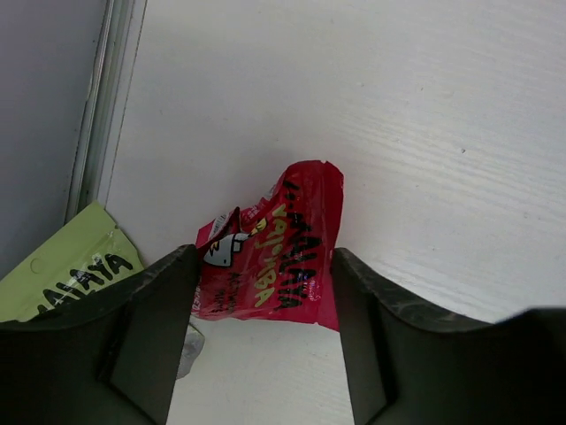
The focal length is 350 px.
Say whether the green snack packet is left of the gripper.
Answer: Yep.
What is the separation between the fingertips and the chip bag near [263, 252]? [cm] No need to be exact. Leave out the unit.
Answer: 1
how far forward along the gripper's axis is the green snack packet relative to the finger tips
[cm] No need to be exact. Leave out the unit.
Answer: 1
